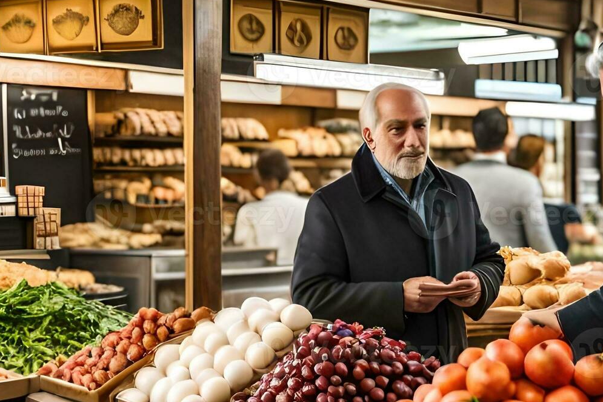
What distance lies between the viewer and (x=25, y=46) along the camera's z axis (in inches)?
179

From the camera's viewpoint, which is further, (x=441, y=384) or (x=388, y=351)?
(x=388, y=351)

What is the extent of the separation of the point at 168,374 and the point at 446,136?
603 cm

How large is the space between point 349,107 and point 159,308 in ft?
9.34

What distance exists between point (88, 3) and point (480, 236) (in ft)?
9.23

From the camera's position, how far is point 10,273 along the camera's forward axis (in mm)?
4254

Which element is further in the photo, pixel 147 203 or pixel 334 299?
pixel 147 203

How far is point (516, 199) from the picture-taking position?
17.9ft

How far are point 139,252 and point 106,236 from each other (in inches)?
9.6

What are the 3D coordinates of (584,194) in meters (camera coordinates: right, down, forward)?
(2.92, -0.06, 8.51)

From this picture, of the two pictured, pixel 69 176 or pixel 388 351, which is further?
pixel 69 176

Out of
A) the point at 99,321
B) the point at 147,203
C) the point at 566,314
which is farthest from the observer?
the point at 147,203

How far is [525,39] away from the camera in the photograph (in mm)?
7832

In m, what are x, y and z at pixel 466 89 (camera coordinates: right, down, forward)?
(1.62, -1.09, 8.13)

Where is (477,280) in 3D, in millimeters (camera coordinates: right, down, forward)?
(578, 260, 2700)

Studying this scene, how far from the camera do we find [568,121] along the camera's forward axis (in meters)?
8.67

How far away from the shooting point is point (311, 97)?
280 inches

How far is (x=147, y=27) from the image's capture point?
4.90 m

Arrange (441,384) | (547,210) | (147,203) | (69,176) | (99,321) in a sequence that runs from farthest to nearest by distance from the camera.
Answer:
1. (547,210)
2. (147,203)
3. (69,176)
4. (99,321)
5. (441,384)

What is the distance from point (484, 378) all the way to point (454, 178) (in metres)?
1.52

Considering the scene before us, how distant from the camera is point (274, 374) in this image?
2112mm

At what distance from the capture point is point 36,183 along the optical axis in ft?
14.7

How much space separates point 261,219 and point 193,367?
13.6ft
